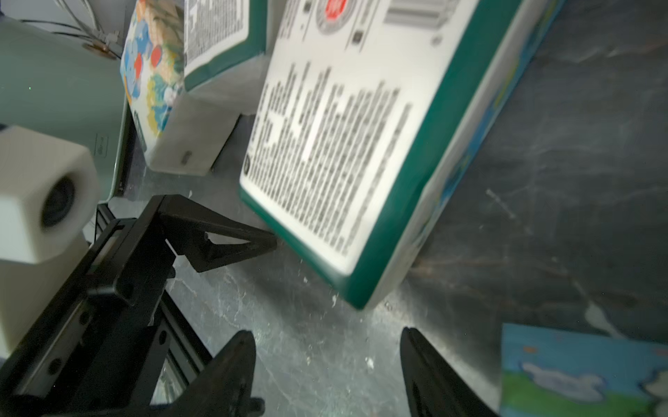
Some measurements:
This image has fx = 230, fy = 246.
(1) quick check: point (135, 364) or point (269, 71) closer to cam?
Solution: Point (269, 71).
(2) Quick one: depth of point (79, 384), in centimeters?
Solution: Around 11.0 cm.
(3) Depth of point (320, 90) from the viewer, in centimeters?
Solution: Around 8.6 cm.
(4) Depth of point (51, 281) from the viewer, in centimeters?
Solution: Around 11.4 cm.
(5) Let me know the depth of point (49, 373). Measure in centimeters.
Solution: Around 10.1 cm.
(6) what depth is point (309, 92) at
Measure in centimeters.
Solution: Around 8.9 cm.
